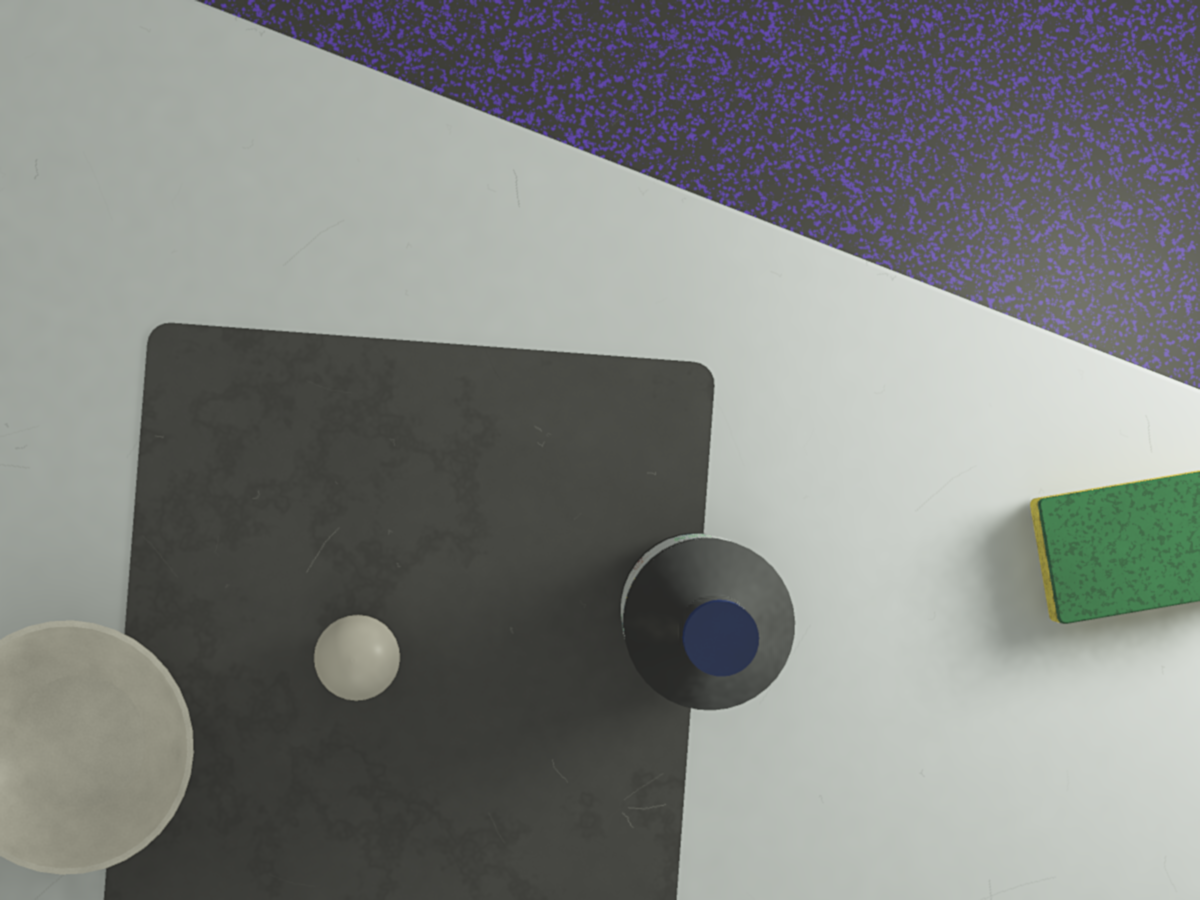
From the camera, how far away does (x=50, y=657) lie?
132.4 cm

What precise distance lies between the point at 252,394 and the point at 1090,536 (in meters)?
0.432

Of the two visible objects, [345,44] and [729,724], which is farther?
[345,44]

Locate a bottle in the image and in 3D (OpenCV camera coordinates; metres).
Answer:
[706, 621], at (0.042, 0.068, 1.038)

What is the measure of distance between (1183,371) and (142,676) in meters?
1.066

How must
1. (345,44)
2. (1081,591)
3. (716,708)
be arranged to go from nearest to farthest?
(716,708)
(1081,591)
(345,44)

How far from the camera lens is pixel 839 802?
4.388ft

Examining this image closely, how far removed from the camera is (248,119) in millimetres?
1344

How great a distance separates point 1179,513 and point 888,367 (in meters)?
0.164

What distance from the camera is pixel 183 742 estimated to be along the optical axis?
4.286 ft

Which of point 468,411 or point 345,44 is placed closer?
point 468,411

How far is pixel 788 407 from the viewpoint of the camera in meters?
1.341

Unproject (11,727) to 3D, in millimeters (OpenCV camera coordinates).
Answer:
(-301, 142, 1332)

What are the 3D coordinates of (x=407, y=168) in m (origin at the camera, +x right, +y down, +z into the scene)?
(-0.099, -0.145, 1.343)

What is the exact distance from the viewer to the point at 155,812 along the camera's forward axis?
4.302 ft

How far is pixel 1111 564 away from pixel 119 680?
50.6 cm

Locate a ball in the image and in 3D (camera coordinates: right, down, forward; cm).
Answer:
(357,657), at (-12.0, 10.3, 129.5)

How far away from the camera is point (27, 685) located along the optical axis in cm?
133.0

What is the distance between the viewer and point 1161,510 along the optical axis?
131.0 centimetres
